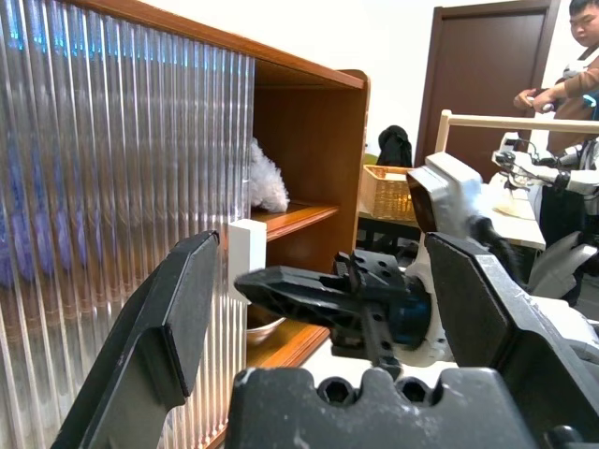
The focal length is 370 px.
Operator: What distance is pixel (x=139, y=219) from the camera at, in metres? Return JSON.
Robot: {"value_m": 0.212}
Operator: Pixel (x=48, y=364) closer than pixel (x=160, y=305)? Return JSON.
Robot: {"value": false}
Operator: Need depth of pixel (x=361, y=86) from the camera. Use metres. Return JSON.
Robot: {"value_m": 0.435}
